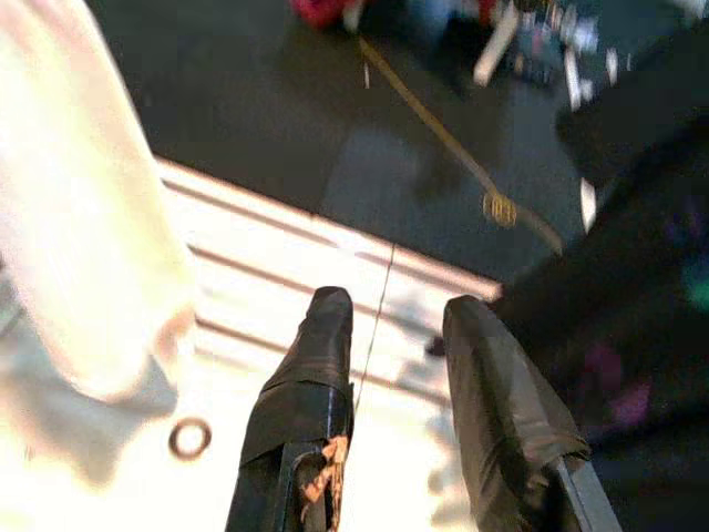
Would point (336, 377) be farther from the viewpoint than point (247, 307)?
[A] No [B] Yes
A

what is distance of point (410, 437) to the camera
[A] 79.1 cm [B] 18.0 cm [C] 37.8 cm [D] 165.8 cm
A

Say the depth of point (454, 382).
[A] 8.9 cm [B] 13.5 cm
A

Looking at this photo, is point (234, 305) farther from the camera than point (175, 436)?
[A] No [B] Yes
B

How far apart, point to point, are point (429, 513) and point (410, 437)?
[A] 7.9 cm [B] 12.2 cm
B

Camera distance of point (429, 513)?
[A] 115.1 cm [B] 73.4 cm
B

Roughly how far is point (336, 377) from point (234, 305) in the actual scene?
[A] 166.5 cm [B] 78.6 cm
B

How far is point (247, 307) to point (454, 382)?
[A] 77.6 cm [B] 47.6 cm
A

